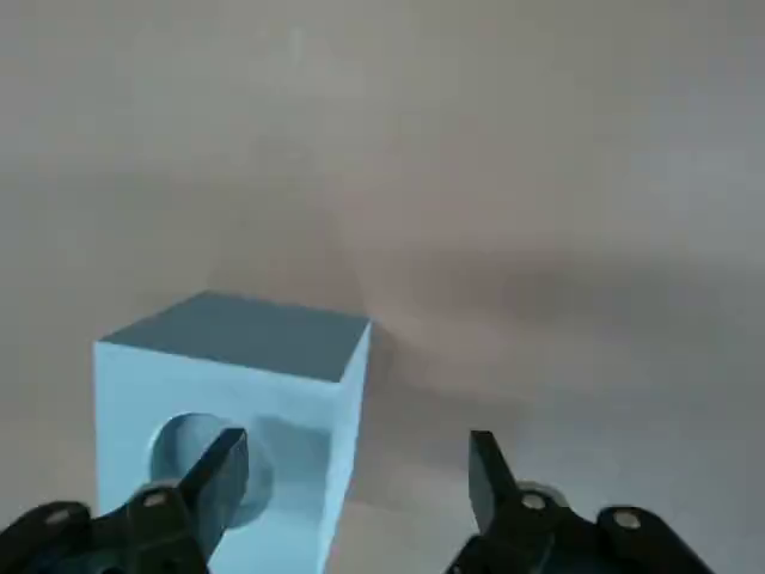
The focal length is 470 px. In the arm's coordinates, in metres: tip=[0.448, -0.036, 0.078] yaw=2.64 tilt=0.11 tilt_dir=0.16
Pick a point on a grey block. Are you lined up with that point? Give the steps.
Grey block: pixel (228, 419)
Where the gripper would land: (386, 359)
Gap right in the picture: about -0.049 m
Gap up in the picture: about 0.003 m
Picture right, in the arm's axes = (cos(yaw), sin(yaw)) = (cos(2.64), sin(2.64)) = (-0.877, 0.481)
Picture up, in the arm's axes = (-sin(yaw), cos(yaw)) = (-0.481, -0.877)
Move = gap right * picture right + gap up * picture up = -0.049 * (-0.877, 0.481) + 0.003 * (-0.481, -0.877) = (0.042, -0.026) m
Target = tip + move = (0.448, -0.036) + (0.042, -0.026) = (0.490, -0.062) m
Distance to move = sqrt(0.042^2 + (-0.026)^2) = 0.049 m
Lined up (within 0.02 m)? 0.049 >= 0.02, so no
